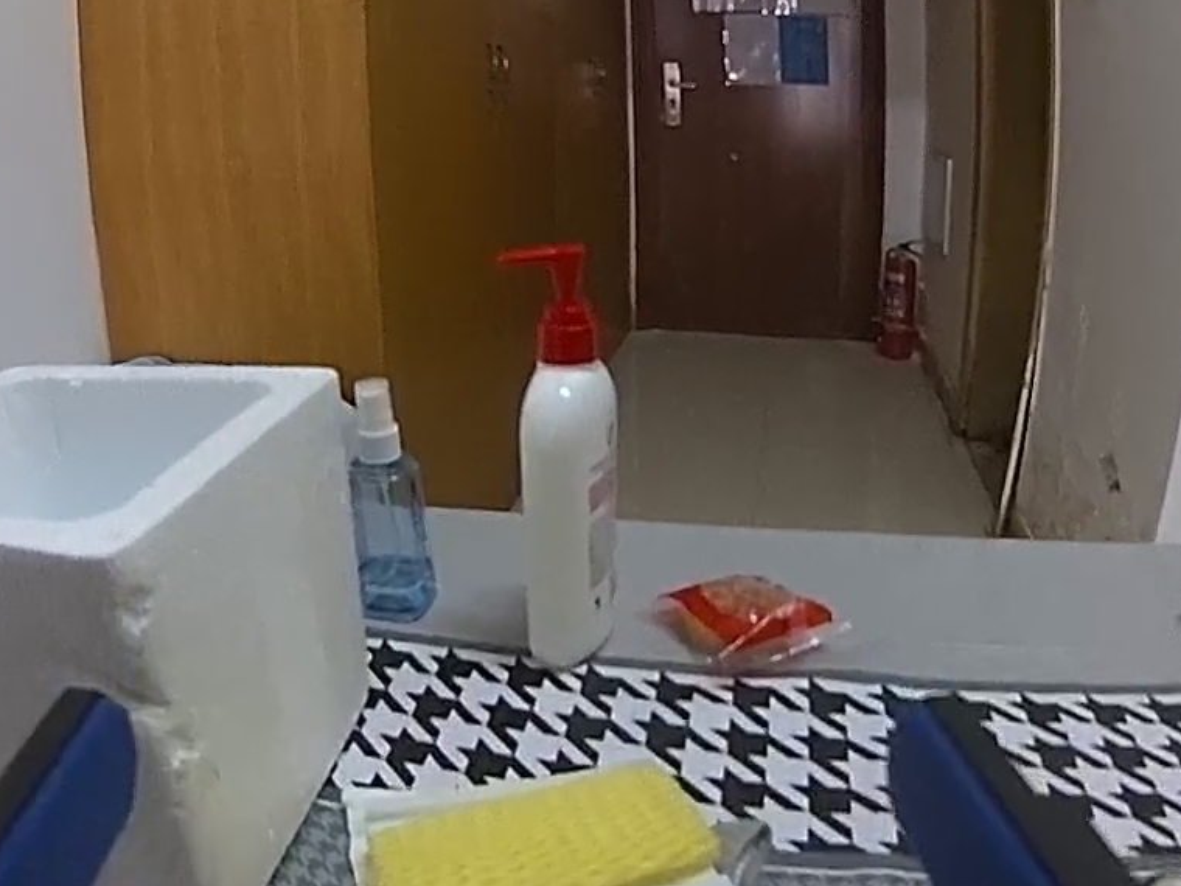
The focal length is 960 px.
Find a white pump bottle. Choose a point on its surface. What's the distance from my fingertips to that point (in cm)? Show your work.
Where the fingertips would meet: pixel (518, 694), depth ≈ 12.9 cm
White pump bottle: pixel (567, 490), depth ≈ 43.2 cm
Forward = object depth − fingertip depth = 43.2 − 12.9 = 30.3 cm
Right of the fingertips ≈ 2.5 cm
Down from the fingertips ≈ -1.0 cm
Straight-line distance = √(forward² + right² + down²) = √(30.3² + 2.5² + (-1.0)²) = 30.4 cm
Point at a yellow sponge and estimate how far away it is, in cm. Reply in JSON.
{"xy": [541, 851], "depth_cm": 29.7}
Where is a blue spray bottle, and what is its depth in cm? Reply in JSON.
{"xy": [389, 516], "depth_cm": 49.9}
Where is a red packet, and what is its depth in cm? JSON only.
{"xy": [743, 617], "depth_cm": 45.4}
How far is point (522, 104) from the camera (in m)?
2.315
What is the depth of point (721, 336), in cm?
393.1
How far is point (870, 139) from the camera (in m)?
3.546
